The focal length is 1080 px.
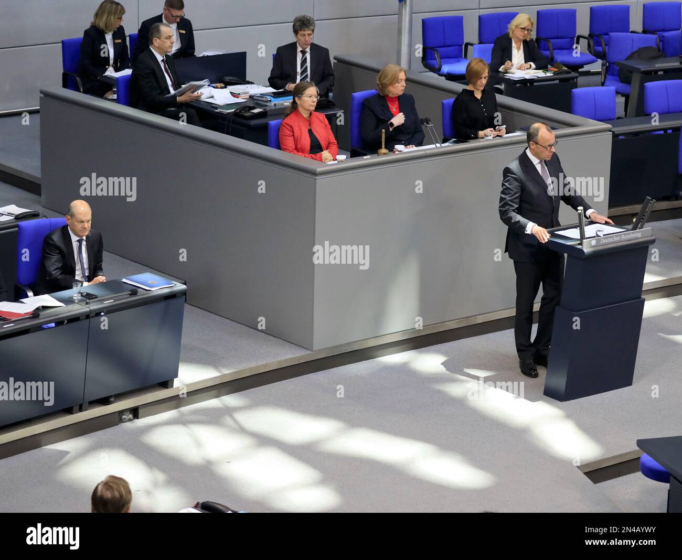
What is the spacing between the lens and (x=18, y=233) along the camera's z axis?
636 centimetres

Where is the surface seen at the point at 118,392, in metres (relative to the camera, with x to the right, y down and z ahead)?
(-1.20, 0.61, 5.84)

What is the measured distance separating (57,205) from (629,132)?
4.74 m

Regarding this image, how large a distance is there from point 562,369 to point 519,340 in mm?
453

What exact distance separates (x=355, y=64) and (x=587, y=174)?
292 cm

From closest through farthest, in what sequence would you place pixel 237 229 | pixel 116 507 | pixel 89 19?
pixel 116 507, pixel 237 229, pixel 89 19

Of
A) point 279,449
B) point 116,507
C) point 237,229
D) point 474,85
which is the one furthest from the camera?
point 474,85

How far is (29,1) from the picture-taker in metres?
11.2

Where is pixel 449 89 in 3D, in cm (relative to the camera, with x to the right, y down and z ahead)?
(89, -155, 884)

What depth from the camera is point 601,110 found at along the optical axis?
30.9 feet

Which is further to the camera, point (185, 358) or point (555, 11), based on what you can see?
point (555, 11)

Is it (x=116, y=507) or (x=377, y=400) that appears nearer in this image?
(x=116, y=507)

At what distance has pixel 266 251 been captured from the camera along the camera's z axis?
22.0 feet

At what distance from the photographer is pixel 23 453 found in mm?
5527

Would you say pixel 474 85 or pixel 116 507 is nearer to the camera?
pixel 116 507

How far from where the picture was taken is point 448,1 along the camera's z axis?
14023 mm

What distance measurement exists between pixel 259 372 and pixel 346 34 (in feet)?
25.9

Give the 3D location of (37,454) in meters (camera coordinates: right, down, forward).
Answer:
(-1.55, 0.89, 5.52)

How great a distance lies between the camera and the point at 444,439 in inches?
229

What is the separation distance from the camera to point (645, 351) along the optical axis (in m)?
7.11

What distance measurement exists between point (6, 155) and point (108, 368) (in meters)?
4.76

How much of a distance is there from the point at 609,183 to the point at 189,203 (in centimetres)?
376

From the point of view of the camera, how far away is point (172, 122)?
732 cm
